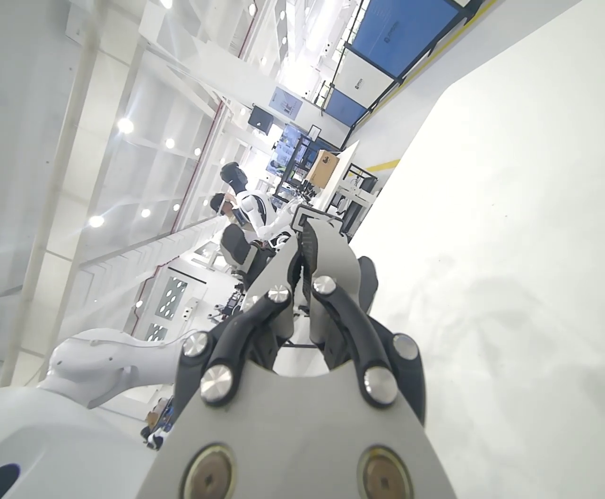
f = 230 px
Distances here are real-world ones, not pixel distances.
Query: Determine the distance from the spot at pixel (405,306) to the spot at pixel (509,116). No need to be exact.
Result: 32 cm.
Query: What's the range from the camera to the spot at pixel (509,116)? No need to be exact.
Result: 31 cm.
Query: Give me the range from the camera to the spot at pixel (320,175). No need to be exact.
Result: 182 cm.
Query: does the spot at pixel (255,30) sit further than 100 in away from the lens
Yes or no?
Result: Yes.
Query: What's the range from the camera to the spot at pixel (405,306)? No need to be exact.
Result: 33 cm.
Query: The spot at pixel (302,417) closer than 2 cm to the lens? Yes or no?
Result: No.
